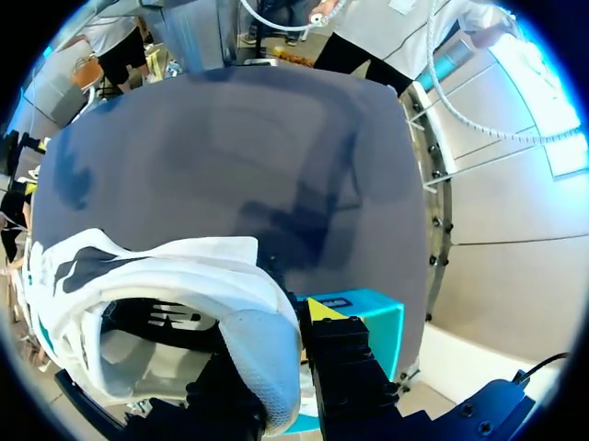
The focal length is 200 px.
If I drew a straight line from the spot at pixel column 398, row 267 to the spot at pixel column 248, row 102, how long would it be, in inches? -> 22.9 inches
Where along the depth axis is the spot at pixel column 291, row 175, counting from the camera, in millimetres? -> 422 millimetres
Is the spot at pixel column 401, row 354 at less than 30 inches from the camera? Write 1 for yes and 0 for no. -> 1
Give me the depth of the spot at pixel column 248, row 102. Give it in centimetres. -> 42.3 centimetres
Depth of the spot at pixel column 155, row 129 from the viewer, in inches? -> 14.9 inches
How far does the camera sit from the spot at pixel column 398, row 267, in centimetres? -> 44.7 centimetres
